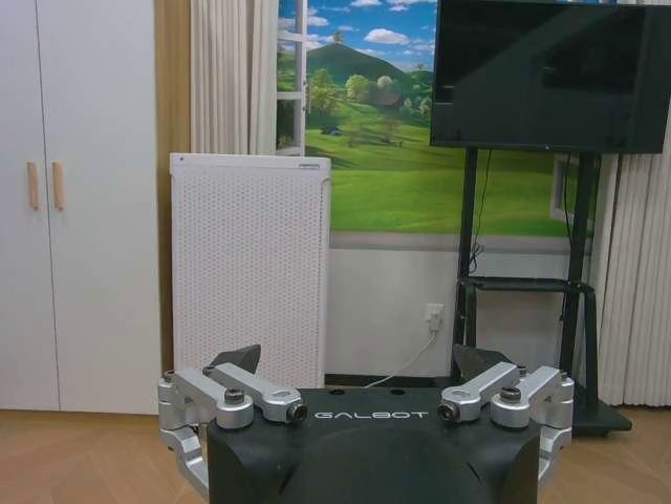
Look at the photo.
Q: Kindly provide the distance between the point at (567, 149) and the point at (108, 344). (Unit: centimetres) Answer in JSON.
A: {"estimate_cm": 196}
Q: Measure the point at (636, 39) to the point at (380, 337), straight line. (Unit: centimetres) Answer in JSON.
A: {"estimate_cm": 164}
Q: What depth would a depth sensor at the camera report for the point at (636, 39) (centimetres)? Answer in JSON.
A: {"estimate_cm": 160}
Q: Find the distance between the point at (85, 113) and the camera. (Unit: centimetres) Answer in JSON.
A: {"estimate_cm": 143}
Q: depth of the point at (567, 149)
(Unit: centimetres) Answer in JSON.
A: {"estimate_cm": 167}
